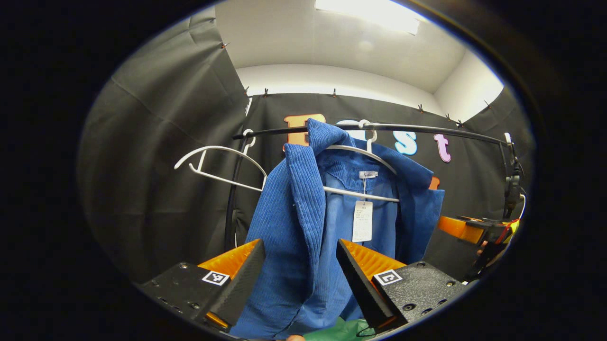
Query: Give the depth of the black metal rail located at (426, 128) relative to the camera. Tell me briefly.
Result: 25.3 centimeters from the camera.
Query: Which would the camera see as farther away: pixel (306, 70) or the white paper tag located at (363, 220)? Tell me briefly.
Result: My answer is pixel (306, 70).
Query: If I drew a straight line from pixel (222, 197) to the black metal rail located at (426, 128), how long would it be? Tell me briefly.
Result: Best guess: 94.8 centimeters.
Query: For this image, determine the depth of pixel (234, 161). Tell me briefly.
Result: 84.6 centimeters from the camera.
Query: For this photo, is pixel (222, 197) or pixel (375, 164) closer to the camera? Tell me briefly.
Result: That would be pixel (375, 164).
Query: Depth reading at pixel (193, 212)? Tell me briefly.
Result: 53.8 centimeters, roughly.
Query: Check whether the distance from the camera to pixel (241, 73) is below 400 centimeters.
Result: yep
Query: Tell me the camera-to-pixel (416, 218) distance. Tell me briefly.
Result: 25.7 centimeters from the camera.
